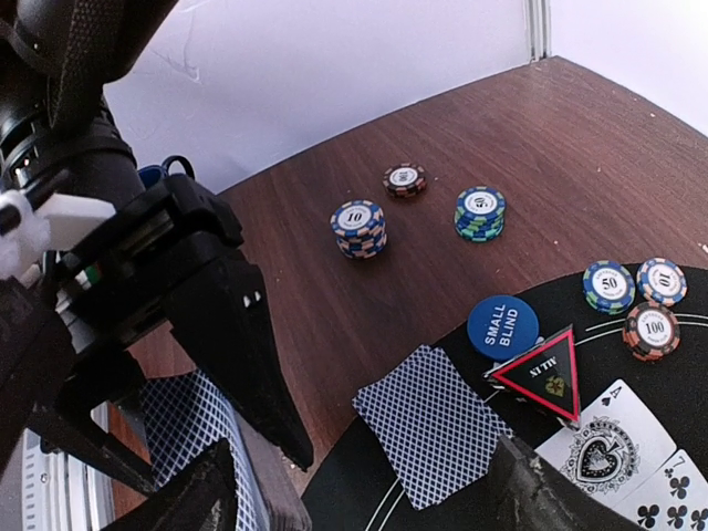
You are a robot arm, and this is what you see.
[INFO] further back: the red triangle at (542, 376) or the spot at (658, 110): the spot at (658, 110)
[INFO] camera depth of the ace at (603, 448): 0.166m
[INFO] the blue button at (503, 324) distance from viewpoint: 0.232m
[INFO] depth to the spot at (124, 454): 0.101m
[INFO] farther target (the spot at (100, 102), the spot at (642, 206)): the spot at (642, 206)
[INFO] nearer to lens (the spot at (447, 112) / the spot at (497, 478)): the spot at (497, 478)
